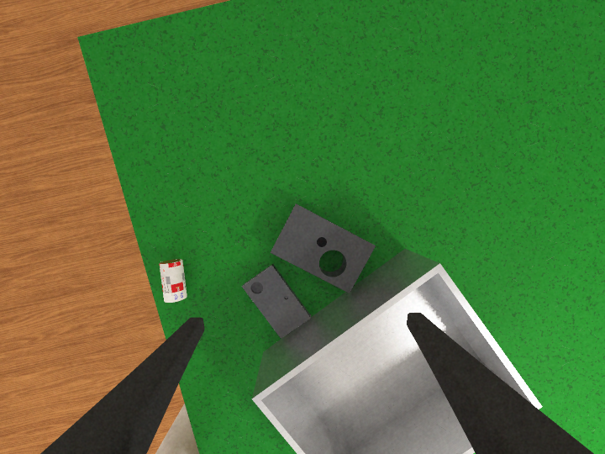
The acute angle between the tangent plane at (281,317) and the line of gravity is 90 deg.
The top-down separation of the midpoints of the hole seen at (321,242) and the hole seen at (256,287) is 12.8 centimeters.
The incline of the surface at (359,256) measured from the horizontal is 0 deg.
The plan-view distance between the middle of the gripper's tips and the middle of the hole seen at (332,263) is 5.9 centimeters.
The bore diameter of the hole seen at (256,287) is 2.0 centimeters.
